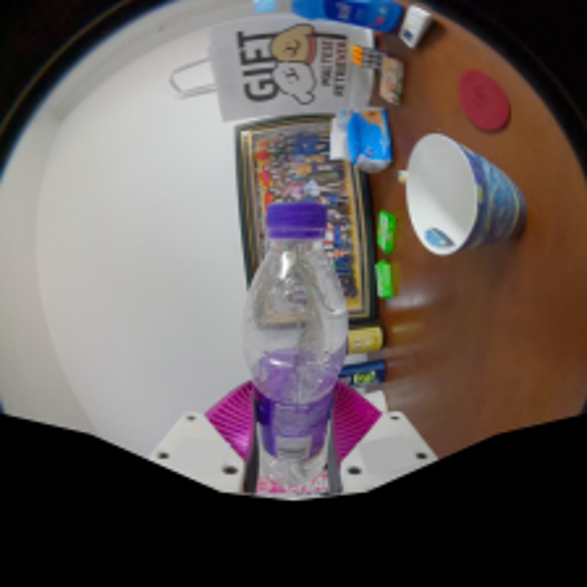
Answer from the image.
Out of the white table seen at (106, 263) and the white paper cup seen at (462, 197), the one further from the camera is the white table.
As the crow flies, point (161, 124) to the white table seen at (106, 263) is 23 inches.
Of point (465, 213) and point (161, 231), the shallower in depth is point (465, 213).
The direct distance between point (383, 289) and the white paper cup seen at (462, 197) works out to 13 inches.
